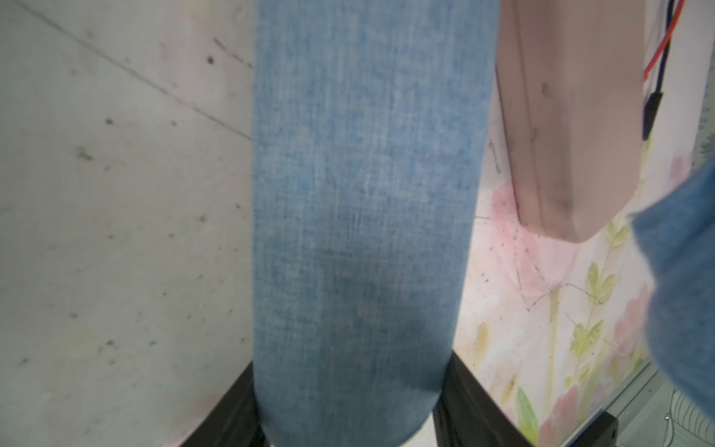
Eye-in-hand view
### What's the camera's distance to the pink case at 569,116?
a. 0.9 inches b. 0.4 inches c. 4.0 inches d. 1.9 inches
c

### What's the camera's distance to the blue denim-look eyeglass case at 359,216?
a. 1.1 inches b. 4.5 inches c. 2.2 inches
c

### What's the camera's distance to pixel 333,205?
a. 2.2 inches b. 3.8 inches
a

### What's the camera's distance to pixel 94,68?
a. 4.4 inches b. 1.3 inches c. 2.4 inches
c

